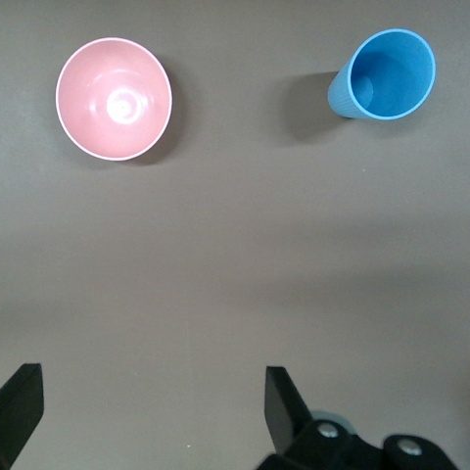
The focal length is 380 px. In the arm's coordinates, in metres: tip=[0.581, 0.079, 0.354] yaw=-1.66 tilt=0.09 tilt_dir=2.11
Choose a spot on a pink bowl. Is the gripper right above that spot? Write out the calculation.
Pink bowl: at (114, 90)
Going straight down, the gripper lands at: (190, 236)
Error right in the image ≈ -0.093 m
Error up in the image ≈ 0.187 m
Image right, in the arm's axes = (cos(yaw), sin(yaw)) = (cos(-1.66), sin(-1.66)) = (-0.089, -0.996)
Image up, in the arm's axes = (-sin(yaw), cos(yaw)) = (0.996, -0.089)
Move = error right · image right + error up · image up = -0.093 · (-0.089, -0.996) + 0.187 · (0.996, -0.089) = (0.195, 0.076) m
New position = tip + move = (0.581, 0.079) + (0.195, 0.076) = (0.776, 0.155) m
Distance to move = √(0.195² + 0.076²) = 0.209 m
Lined up (within 0.02 m)? 0.209 ≥ 0.02, so no
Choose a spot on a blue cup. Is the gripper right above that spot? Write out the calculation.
Blue cup: at (386, 82)
Going straight down, the gripper lands at: (190, 236)
Error right in the image ≈ 0.228 m
Error up in the image ≈ 0.185 m
Image right, in the arm's axes = (cos(yaw), sin(yaw)) = (cos(-1.66), sin(-1.66)) = (-0.089, -0.996)
Image up, in the arm's axes = (-sin(yaw), cos(yaw)) = (0.996, -0.089)
Move = error right · image right + error up · image up = 0.228 · (-0.089, -0.996) + 0.185 · (0.996, -0.089) = (0.164, -0.244) m
New position = tip + move = (0.581, 0.079) + (0.164, -0.244) = (0.745, -0.165) m
Distance to move = √(0.164² + (-0.244)²) = 0.294 m
Lined up (within 0.02 m)? 0.294 ≥ 0.02, so no
